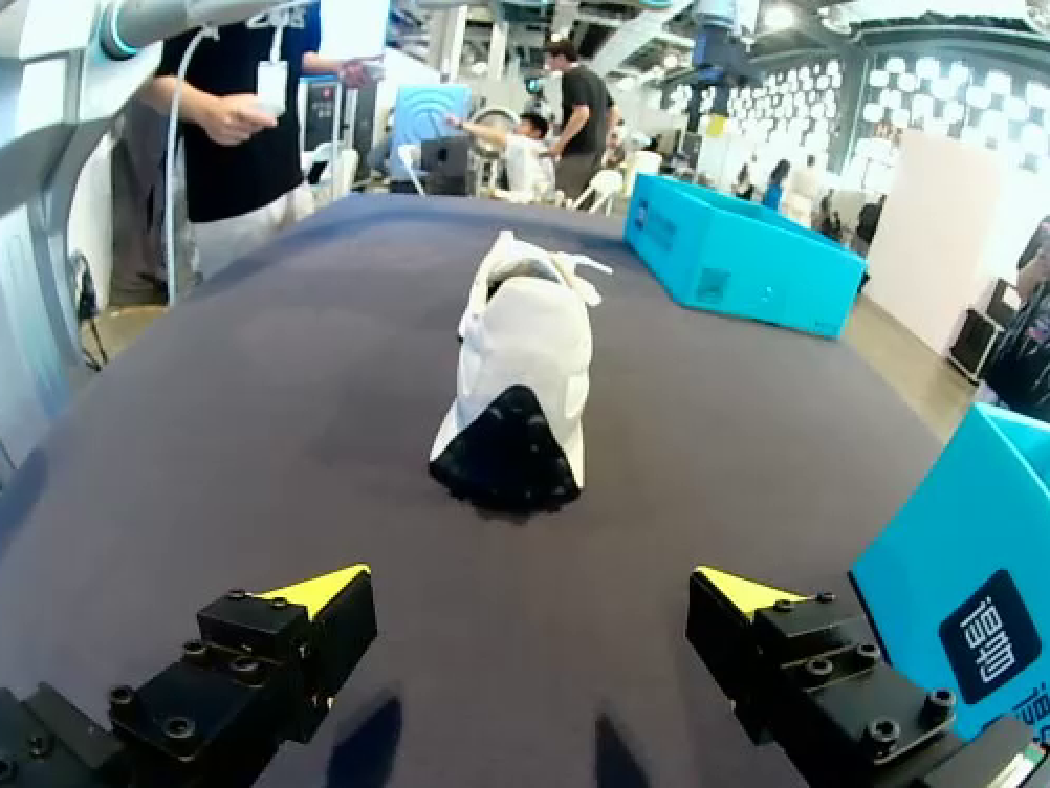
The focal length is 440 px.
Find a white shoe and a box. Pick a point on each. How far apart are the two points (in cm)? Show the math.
White shoe: at (508, 449), depth ≈ 21.9 cm
Box: at (722, 254), depth ≈ 50.5 cm
Gap across the image ≈ 33.8 cm
Depth gap = 50.5 - 21.9 = 28.6 cm
Distance = sqrt(gap across the image^2 + depth gap^2) = sqrt(33.8^2 + 28.6^2) = 44.3 cm
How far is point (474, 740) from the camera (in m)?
0.142
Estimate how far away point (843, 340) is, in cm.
59.4
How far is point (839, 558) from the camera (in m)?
0.238
